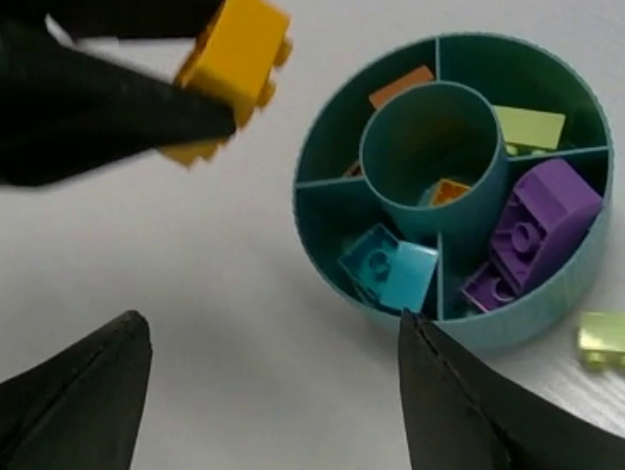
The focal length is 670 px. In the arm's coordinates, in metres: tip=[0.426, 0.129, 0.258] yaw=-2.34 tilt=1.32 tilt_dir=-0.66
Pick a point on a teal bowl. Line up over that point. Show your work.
Teal bowl: pixel (371, 162)
Going straight down, the gripper lands at: (458, 454)
Offset right in the image ≈ -0.010 m
Offset up in the image ≈ 0.117 m
Image right, in the arm's axes = (cos(yaw), sin(yaw)) = (cos(-2.34), sin(-2.34)) = (-0.696, -0.718)
Image up, in the arm's axes = (-sin(yaw), cos(yaw)) = (0.718, -0.696)
Move = offset right × image right + offset up × image up = -0.010 × (-0.696, -0.718) + 0.117 × (0.718, -0.696) = (0.091, -0.074) m
Goal = tip + move = (0.426, 0.129) + (0.091, -0.074) = (0.517, 0.055) m
Distance to move = √(0.091² + (-0.074)²) = 0.117 m
Lined up before the move (within 0.02 m)? 0.117 ≥ 0.02, so no
